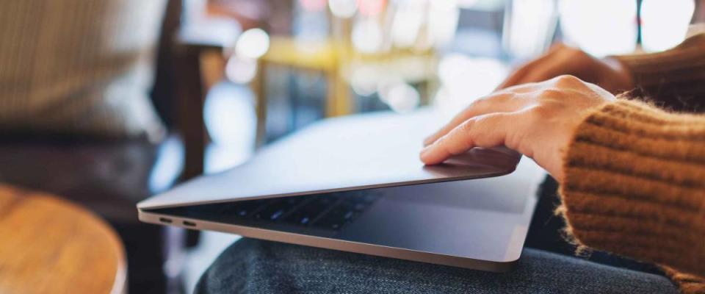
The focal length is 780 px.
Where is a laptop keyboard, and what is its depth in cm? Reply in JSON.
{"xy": [303, 209], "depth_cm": 42.3}
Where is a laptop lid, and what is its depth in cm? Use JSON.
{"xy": [340, 162], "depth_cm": 45.1}
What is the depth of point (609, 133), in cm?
34.5
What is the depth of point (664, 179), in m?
0.33
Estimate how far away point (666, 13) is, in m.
0.57
